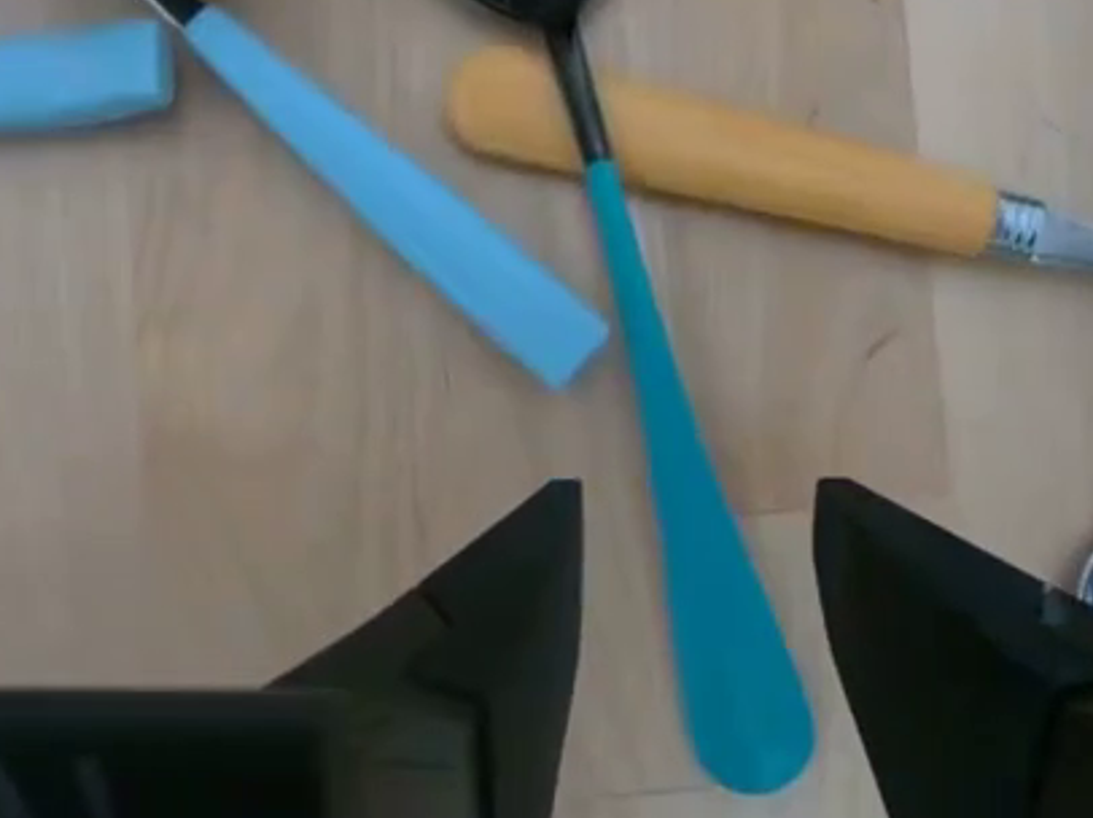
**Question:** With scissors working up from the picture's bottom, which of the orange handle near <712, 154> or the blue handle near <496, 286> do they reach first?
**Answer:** The blue handle.

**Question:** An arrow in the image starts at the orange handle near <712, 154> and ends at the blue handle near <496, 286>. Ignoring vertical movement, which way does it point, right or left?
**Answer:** Left.

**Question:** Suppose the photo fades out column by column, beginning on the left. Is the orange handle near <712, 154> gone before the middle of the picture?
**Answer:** No.

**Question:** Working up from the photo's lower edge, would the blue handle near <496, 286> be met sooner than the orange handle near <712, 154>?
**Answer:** Yes.

